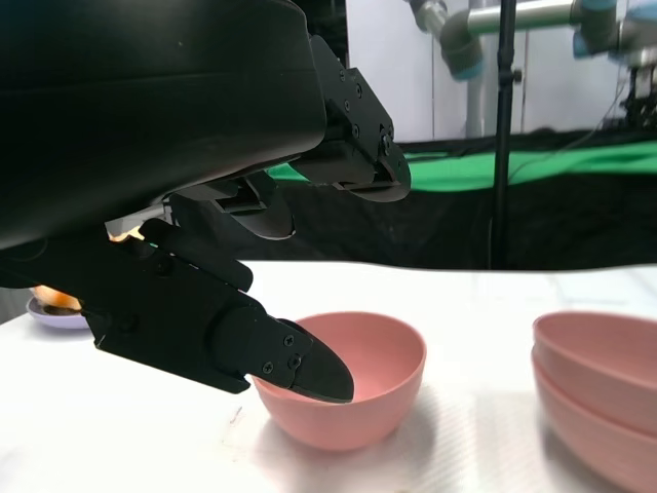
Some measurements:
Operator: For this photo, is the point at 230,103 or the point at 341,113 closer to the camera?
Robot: The point at 230,103.
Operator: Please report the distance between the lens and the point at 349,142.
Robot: 12.5 centimeters.
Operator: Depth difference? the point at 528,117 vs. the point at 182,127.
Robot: 206.4 centimeters.
